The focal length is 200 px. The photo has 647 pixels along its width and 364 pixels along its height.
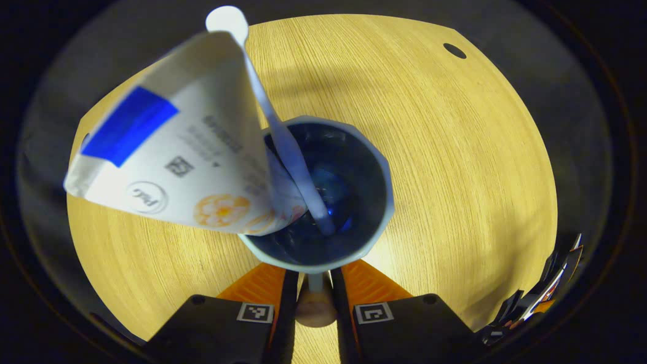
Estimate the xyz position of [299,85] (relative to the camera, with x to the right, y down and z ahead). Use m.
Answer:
(-0.024, -0.113, 0.181)

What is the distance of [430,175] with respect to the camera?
17.0cm

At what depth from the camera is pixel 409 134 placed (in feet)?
0.577

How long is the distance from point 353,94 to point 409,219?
5.82 inches

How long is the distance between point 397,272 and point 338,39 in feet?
1.028

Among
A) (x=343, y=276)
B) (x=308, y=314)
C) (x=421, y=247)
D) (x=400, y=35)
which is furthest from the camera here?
(x=400, y=35)

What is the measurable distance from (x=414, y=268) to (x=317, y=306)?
4.62 inches

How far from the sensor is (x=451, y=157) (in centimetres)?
17.5

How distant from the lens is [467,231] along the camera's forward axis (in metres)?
0.161

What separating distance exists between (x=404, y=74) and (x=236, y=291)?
0.275 m

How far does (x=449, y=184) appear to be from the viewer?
0.170m

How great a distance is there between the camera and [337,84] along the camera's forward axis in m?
0.182

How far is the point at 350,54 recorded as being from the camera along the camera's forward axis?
0.620 feet

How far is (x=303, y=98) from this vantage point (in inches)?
7.04

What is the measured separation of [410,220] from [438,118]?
129mm

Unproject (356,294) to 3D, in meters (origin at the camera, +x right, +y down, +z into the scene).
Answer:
(0.017, 0.065, 0.084)

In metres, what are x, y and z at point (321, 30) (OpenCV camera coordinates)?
(0.001, -0.237, 0.194)

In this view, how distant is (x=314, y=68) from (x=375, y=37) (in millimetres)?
122

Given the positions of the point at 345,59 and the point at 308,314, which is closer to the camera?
the point at 308,314

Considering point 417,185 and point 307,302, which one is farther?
point 417,185

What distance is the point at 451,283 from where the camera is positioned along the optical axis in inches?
6.01

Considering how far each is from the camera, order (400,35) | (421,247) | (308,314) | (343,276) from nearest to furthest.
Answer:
(308,314) → (343,276) → (421,247) → (400,35)

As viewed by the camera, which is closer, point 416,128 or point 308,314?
point 308,314
